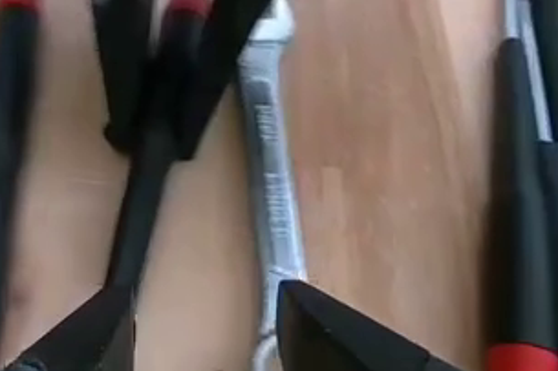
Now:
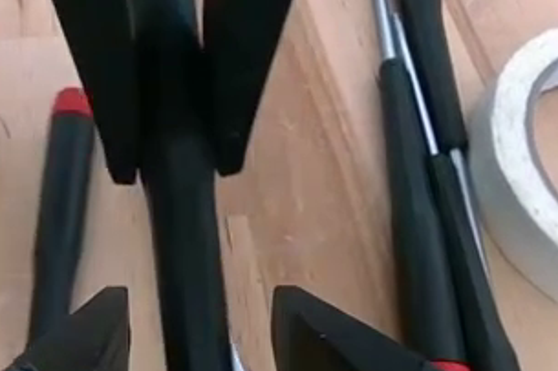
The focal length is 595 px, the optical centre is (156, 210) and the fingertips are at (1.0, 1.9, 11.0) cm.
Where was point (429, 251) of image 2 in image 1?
[529, 235]
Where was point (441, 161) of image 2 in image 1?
[553, 149]
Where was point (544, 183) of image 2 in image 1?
out of view
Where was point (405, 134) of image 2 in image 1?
[519, 115]
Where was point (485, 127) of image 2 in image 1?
out of view
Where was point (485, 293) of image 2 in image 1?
out of view
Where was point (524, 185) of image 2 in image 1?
out of view
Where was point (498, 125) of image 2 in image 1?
out of view
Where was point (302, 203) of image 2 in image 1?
[399, 168]
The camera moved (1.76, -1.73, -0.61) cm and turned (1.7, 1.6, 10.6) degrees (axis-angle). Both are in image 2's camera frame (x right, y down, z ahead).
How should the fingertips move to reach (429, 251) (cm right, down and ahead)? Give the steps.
Same point in image 1: (529, 235)
Lens distortion: small
Without the rotation = (529, 235) rotated by (-1.7, -1.6, -10.6) degrees = (506, 186)
Parallax in x = 506 - 429 = 77 px
Pixels from centre = 506 - 156 = 350 px
Depth = (focal length · move right - pixels from centre · move ahead) / parallax = (595 · 1.76 - 350 · (-0.61)) / 77 = (1047.2 - (-213.5)) / 77 = 1260.7 / 77 = 16.4 cm
Right of the camera = (x - centre x) · depth / focal length = (429 - 156) · 16.4 / 595 = 7.5 cm
Down from the camera = (y - centre y) · depth / focal length = (251 - 210) · 16.4 / 595 = 1.1 cm
Offset = (right, down, depth) - fingertips = (7.5, 1.1, 16.4) - (1.0, 1.9, 11.0) = (6.5, -0.8, 5.4) cm
Between the fingers? no
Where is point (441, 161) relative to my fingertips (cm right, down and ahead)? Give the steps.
Same point in image 1: (553, 149)
Lens distortion: small
Without the rotation = (553, 149) rotated by (-1.7, -1.6, -10.6) degrees = (512, 99)
Parallax in x = 512 - 441 = 71 px
Pixels from centre = 512 - 156 = 356 px
Depth = (focal length · move right - pixels from centre · move ahead) / parallax = (595 · 1.76 - 356 · (-0.61)) / 71 = (1047.2 - (-217.16)) / 71 = 1264.36 / 71 = 17.8 cm
Right of the camera = (x - centre x) · depth / focal length = (441 - 156) · 17.8 / 595 = 8.5 cm
Down from the camera = (y - centre y) · depth / focal length = (161 - 210) · 17.8 / 595 = -1.5 cm
Offset = (right, down, depth) - fingertips = (8.5, -1.5, 17.8) - (1.0, 1.9, 11.0) = (7.5, -3.4, 6.8) cm
Between the fingers? no
